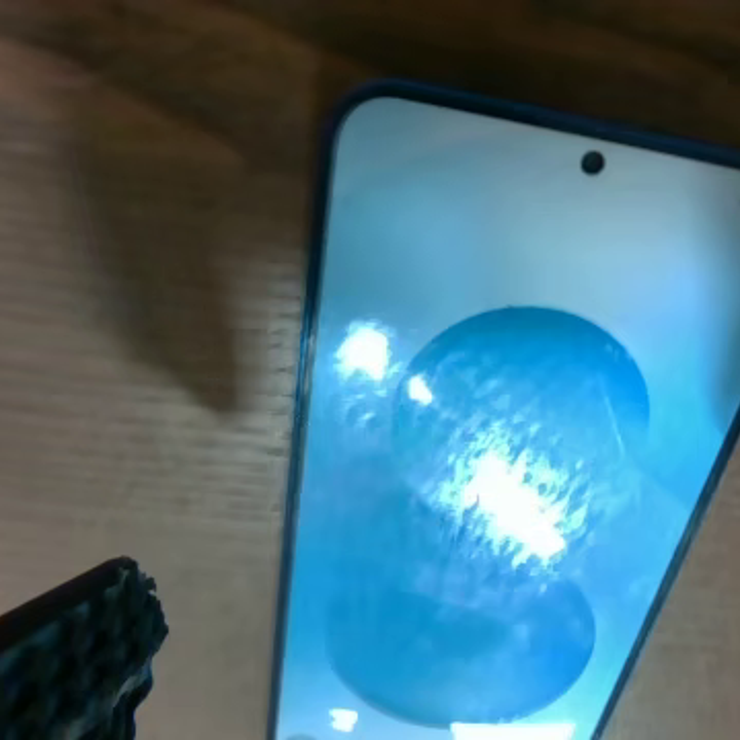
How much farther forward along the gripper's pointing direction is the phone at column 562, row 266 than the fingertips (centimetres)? 2.9 cm.
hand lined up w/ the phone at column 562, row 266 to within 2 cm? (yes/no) No.
